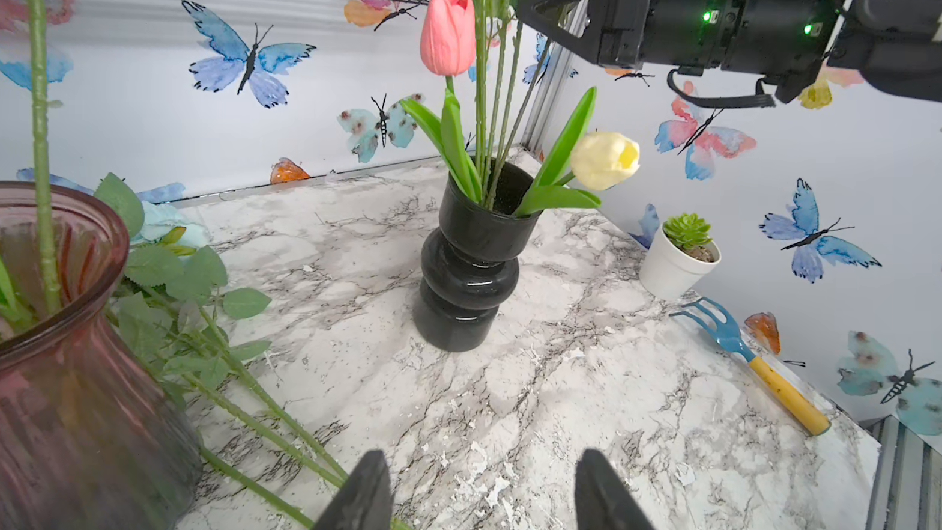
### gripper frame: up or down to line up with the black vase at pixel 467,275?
Down.

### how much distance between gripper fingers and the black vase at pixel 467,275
Roughly 30 cm.

